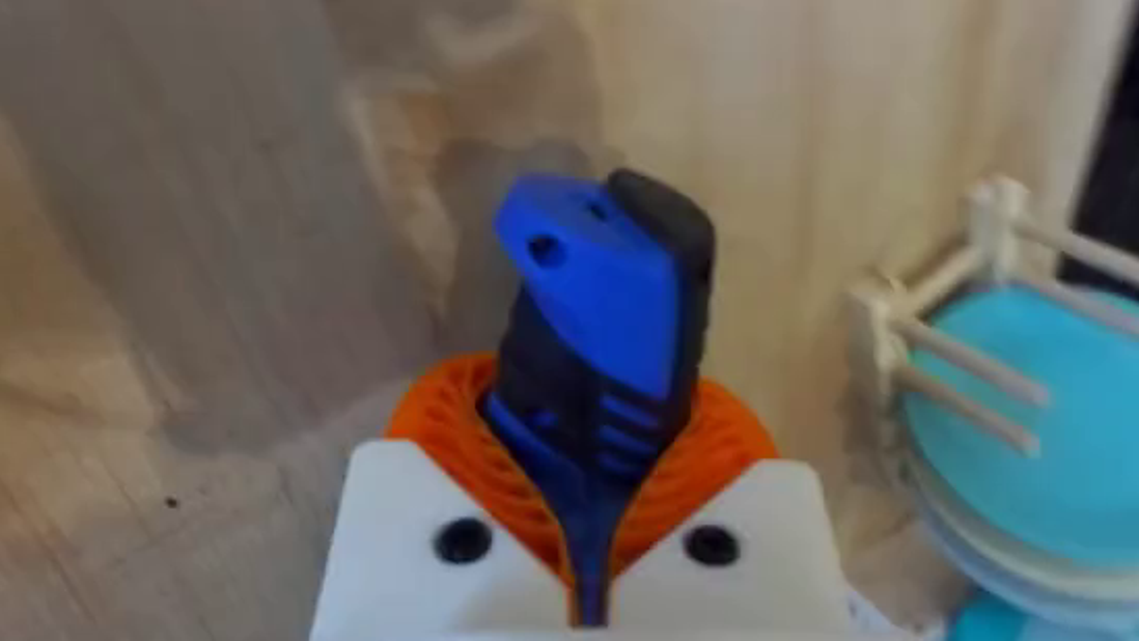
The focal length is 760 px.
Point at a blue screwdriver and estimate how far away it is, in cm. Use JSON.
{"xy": [600, 305], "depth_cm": 16.0}
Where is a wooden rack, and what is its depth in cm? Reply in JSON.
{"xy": [951, 391], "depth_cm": 28.2}
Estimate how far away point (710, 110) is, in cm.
21.2
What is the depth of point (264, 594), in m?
0.204
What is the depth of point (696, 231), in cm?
16.5
